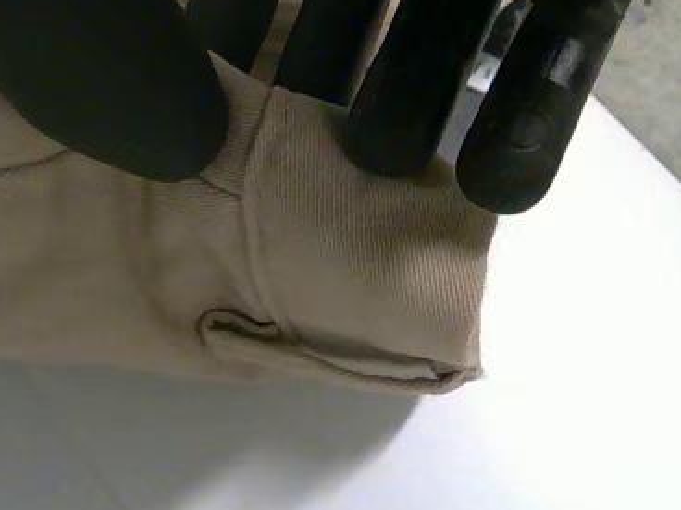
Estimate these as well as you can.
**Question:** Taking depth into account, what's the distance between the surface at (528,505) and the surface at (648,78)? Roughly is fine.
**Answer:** 38 cm

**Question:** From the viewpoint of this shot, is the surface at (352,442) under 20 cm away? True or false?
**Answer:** false

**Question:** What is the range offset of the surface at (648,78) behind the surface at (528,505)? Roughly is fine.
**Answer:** 24 cm

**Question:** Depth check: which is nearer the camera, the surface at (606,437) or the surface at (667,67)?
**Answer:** the surface at (606,437)

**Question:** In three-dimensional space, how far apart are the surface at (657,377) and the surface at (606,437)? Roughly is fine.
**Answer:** 7 cm

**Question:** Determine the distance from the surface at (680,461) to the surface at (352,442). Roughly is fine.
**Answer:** 20 cm

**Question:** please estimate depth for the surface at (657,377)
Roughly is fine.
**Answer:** 43 cm

